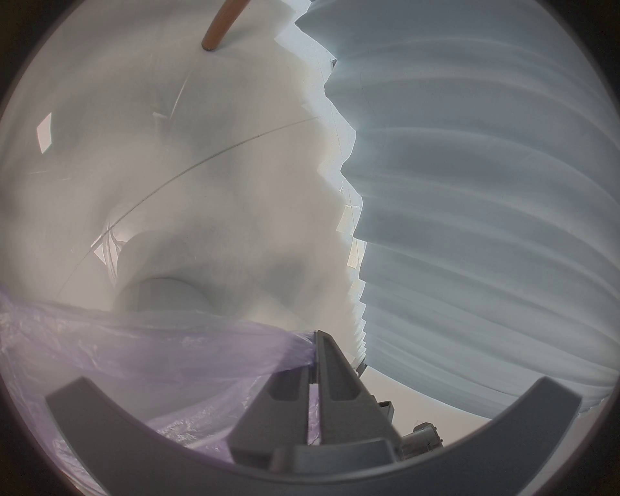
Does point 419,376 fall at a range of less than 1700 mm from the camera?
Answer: yes
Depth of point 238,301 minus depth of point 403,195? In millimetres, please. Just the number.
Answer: -52
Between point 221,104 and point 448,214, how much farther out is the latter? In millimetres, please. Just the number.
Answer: 156
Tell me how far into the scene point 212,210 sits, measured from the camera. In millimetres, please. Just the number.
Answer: 234
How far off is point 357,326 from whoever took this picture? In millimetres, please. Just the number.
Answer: 968
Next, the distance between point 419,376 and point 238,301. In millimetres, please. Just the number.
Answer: 1477
